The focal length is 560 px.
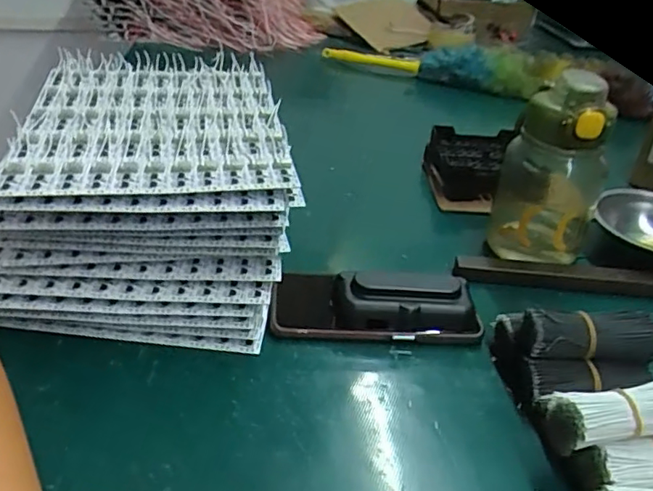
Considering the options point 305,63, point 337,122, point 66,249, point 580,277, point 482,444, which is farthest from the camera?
point 337,122

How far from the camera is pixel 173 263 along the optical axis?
0.410 metres

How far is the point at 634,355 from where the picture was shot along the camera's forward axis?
0.381 m

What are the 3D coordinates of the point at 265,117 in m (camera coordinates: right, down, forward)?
(-0.052, -0.110, 0.482)

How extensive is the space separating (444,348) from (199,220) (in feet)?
0.676

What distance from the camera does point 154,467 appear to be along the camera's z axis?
0.321 meters

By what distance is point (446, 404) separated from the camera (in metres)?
0.381

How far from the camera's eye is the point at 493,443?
1.160 feet

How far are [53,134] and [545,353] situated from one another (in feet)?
1.266

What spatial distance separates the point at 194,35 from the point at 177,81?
23.28 inches

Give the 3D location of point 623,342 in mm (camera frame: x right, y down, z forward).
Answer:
(200, 65, 378)

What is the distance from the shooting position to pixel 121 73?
529 mm

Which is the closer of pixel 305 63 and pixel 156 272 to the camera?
pixel 156 272

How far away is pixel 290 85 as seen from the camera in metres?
1.107

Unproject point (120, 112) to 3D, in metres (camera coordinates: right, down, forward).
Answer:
(-0.168, -0.108, 0.459)

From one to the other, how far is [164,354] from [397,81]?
753mm

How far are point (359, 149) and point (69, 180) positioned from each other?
0.916 meters

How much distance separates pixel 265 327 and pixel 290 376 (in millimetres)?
49

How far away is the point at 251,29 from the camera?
3.448 ft

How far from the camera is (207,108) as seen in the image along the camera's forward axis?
0.496 m

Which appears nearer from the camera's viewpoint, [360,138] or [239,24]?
[239,24]

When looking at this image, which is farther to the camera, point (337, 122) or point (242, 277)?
point (337, 122)

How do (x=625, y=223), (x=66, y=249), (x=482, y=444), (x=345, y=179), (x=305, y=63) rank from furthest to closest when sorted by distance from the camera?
(x=345, y=179)
(x=305, y=63)
(x=625, y=223)
(x=66, y=249)
(x=482, y=444)
